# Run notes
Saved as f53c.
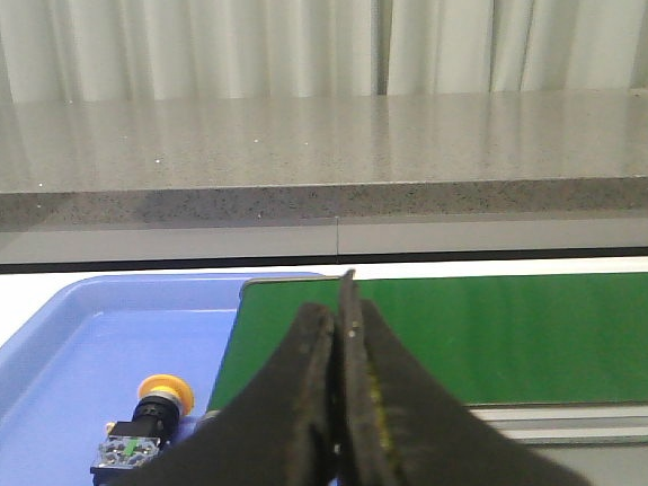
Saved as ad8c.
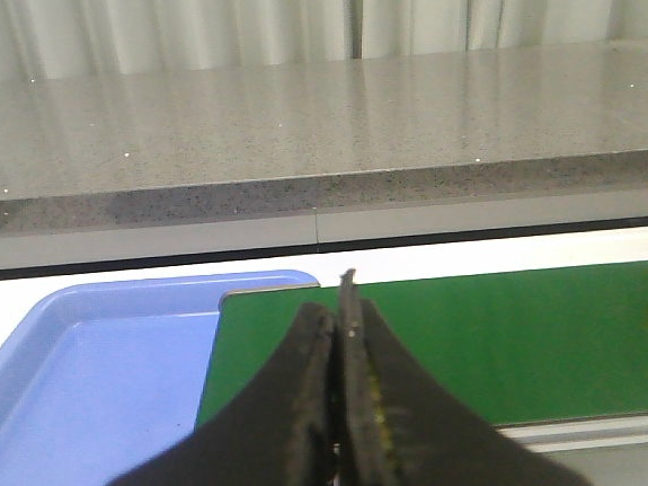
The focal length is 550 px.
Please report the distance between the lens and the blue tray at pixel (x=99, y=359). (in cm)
roughly 47.8 centimetres

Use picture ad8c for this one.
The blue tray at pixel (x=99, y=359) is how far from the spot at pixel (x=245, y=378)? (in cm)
roughly 18.6 centimetres

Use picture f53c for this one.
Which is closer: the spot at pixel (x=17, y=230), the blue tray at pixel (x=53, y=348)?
the blue tray at pixel (x=53, y=348)

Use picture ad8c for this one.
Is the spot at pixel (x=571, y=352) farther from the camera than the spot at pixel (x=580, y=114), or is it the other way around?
the spot at pixel (x=580, y=114)

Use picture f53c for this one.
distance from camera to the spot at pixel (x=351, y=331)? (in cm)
roughly 10.1 centimetres

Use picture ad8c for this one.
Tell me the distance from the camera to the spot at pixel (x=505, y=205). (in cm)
roughly 61.0 centimetres

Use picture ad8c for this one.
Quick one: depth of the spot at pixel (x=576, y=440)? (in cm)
roughly 31.1 centimetres

